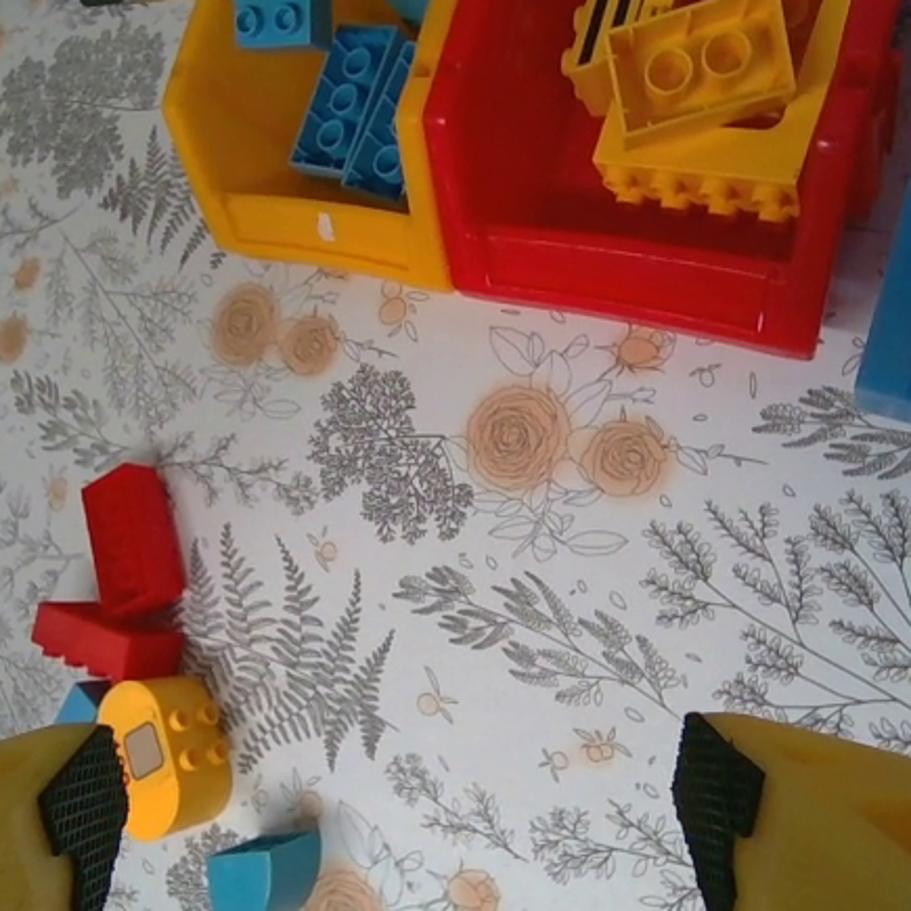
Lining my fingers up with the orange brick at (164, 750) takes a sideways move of 0.089 m to the left.
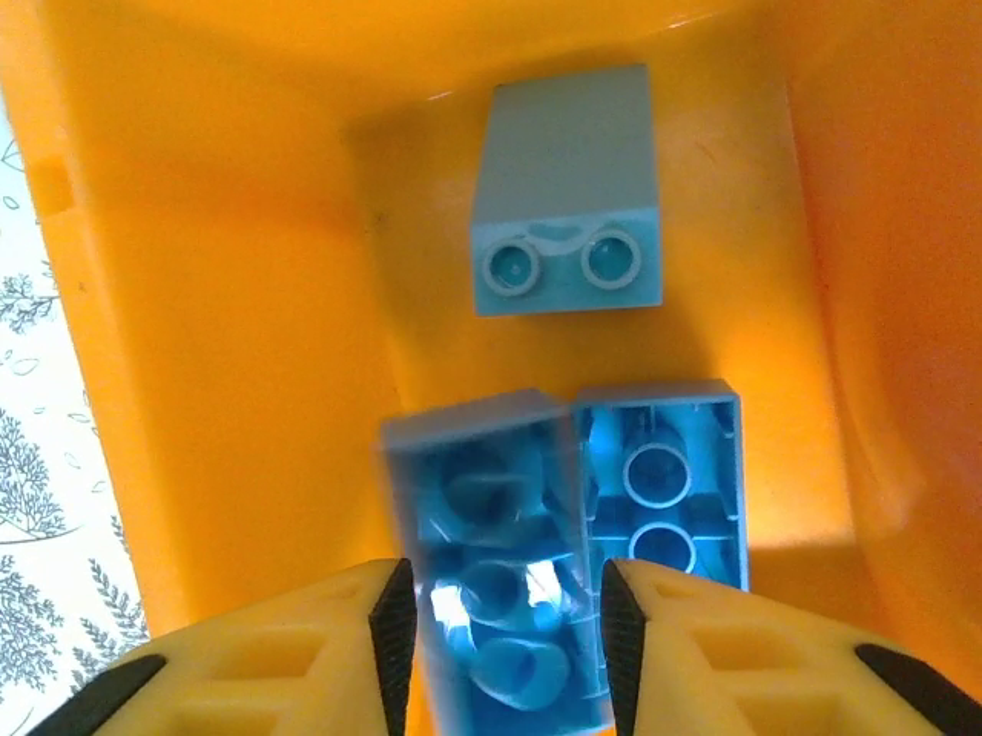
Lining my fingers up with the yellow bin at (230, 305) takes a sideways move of 0.044 m to the left.
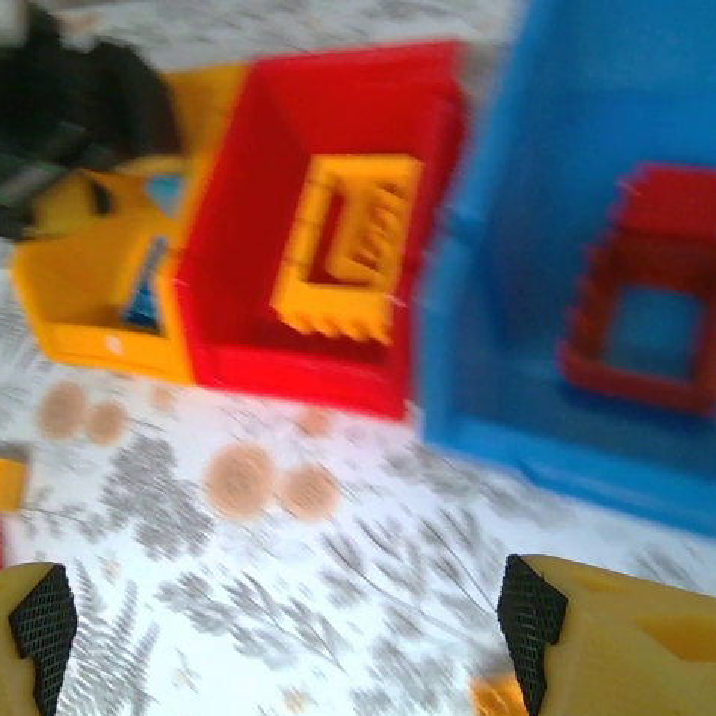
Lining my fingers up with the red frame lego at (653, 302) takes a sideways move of 0.175 m to the right.
